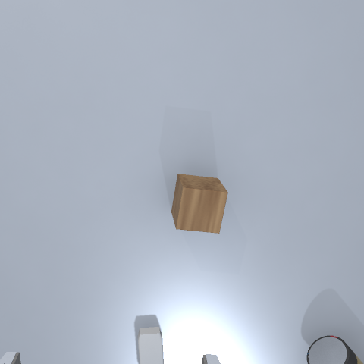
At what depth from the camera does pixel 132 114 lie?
241 millimetres

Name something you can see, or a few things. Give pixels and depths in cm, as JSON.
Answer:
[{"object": "cube", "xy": [198, 203], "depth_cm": 23.7}, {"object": "USB stick", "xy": [150, 346], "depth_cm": 29.2}]

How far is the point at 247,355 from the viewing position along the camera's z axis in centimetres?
31.8

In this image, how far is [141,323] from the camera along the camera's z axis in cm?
29.4

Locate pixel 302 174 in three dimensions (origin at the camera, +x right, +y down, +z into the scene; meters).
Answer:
(0.081, -0.005, 0.271)

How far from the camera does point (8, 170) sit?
24.2 centimetres

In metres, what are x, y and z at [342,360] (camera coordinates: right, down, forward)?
(0.116, 0.130, 0.294)

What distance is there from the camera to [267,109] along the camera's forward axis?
9.94 inches

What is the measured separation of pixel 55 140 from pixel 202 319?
0.174 m

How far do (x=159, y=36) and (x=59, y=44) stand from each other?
2.35 inches

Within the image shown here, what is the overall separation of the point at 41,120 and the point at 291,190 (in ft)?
0.566

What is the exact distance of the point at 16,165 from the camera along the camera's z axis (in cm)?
24.2

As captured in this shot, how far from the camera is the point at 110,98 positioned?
23.6 centimetres

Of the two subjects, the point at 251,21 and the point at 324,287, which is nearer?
the point at 251,21

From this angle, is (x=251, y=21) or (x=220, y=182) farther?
(x=220, y=182)

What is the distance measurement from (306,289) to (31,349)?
0.707 ft

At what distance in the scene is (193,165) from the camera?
0.847ft

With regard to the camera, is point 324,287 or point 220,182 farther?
point 324,287
